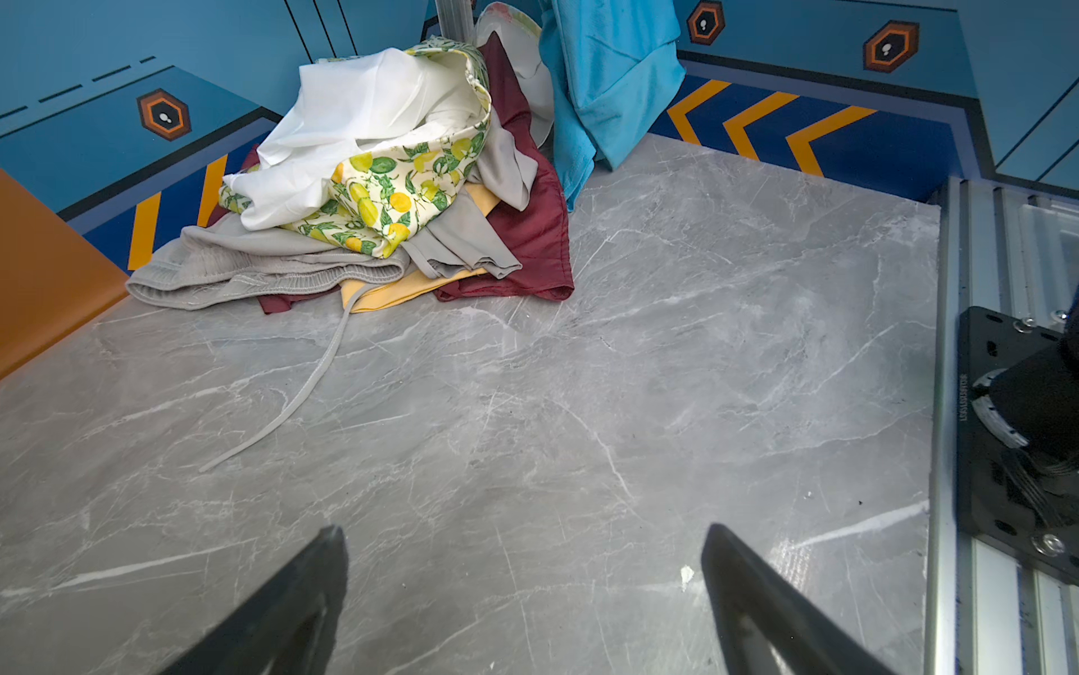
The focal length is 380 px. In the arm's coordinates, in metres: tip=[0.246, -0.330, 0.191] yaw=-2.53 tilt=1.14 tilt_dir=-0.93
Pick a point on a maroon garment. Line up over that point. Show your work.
Maroon garment: pixel (534, 230)
Spot straight below the gripper: (540, 612)
Offset right in the picture: about 0.005 m
Offset up in the picture: about 0.322 m
Picture right, in the arm's axes = (cos(yaw), sin(yaw)) = (cos(-2.53), sin(-2.53)) = (-0.819, -0.574)
Picture up, in the arm's axes = (-sin(yaw), cos(yaw)) = (0.574, -0.819)
Move = offset right * picture right + offset up * picture up = 0.005 * (-0.819, -0.574) + 0.322 * (0.574, -0.819) = (0.181, -0.267) m
Goal = tip + move = (0.246, -0.330) + (0.181, -0.267) = (0.427, -0.597) m
Length of the move = sqrt(0.181^2 + (-0.267)^2) = 0.323 m
Already lined up (within 0.02 m)? 0.323 >= 0.02, so no
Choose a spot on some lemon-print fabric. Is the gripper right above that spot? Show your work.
Lemon-print fabric: pixel (391, 186)
Spot straight below the gripper: (540, 612)
Offset right in the picture: about -0.134 m
Offset up in the picture: about 0.319 m
Picture right, in the arm's axes = (cos(yaw), sin(yaw)) = (cos(-2.53), sin(-2.53)) = (-0.819, -0.574)
Picture up, in the arm's axes = (-sin(yaw), cos(yaw)) = (0.574, -0.819)
Move = offset right * picture right + offset up * picture up = -0.134 * (-0.819, -0.574) + 0.319 * (0.574, -0.819) = (0.293, -0.184) m
Goal = tip + move = (0.246, -0.330) + (0.293, -0.184) = (0.539, -0.514) m
Length of the move = sqrt(0.293^2 + (-0.184)^2) = 0.346 m
Lined up (within 0.02 m)? 0.346 >= 0.02, so no
